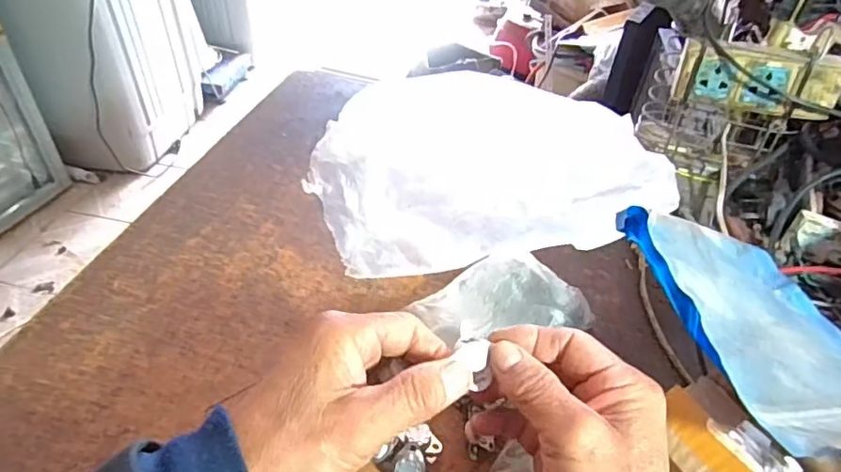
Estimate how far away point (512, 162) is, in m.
0.440
